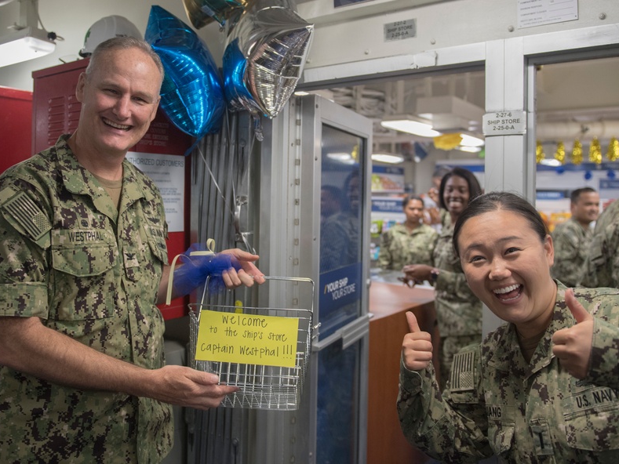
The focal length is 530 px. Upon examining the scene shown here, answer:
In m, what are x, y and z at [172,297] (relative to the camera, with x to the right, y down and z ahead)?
(-0.48, 0.23, 1.88)

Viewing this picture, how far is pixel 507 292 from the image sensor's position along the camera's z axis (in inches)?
52.3

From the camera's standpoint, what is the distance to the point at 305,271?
2419mm

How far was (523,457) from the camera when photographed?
4.34 ft

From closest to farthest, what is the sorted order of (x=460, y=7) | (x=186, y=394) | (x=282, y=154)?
(x=186, y=394), (x=460, y=7), (x=282, y=154)

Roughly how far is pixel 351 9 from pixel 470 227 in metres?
1.23

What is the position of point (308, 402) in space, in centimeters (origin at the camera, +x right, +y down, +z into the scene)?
(0, 79, 242)

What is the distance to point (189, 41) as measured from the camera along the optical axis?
83.3 inches

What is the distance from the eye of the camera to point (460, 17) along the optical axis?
6.52 ft

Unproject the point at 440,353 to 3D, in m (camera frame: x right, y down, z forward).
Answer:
(1.03, 0.95, 4.11)

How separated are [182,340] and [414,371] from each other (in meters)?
1.49

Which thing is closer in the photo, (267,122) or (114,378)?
(114,378)

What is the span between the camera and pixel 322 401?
106 inches

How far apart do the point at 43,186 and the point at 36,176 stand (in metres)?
0.03

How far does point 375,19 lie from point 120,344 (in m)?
1.59

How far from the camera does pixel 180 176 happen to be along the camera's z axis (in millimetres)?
2491

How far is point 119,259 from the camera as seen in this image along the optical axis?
1.68 m

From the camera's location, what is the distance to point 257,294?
7.83 feet

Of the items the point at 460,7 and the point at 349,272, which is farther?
the point at 349,272

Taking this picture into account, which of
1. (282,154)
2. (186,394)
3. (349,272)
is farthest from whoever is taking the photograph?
(349,272)

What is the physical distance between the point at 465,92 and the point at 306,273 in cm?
575

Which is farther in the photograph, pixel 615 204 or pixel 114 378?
pixel 615 204

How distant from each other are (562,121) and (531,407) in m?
7.56
